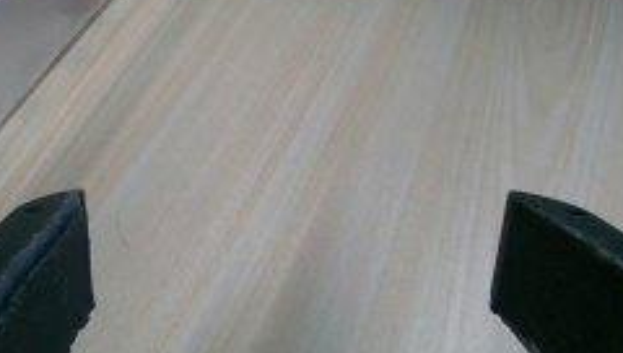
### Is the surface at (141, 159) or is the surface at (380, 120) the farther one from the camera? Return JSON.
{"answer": "surface at (380, 120)"}

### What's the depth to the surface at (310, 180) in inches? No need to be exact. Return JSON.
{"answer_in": 7}

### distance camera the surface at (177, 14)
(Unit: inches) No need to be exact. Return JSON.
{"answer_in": 8}

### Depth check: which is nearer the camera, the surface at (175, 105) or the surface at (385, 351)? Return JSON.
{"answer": "surface at (385, 351)"}

